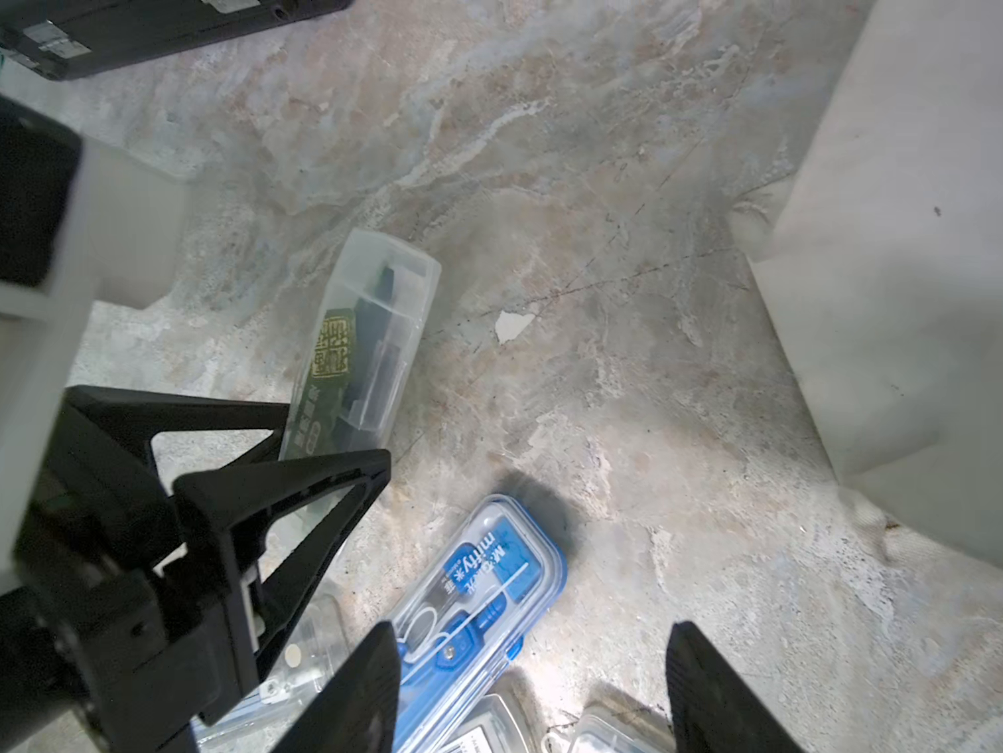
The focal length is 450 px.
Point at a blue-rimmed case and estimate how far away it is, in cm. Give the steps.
Location: (468, 612)
Edge pixels: (398, 604), (493, 681)
Size in the image = sqrt((493 - 398)^2 + (681 - 604)^2) = 122 px
Real size ≈ 5.4 cm
Distance = focal length * real size / size in the image = 450 * 5.4 / 122 = 19.9 cm
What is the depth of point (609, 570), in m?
0.196
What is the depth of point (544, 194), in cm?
22.7
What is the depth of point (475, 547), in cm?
19.8
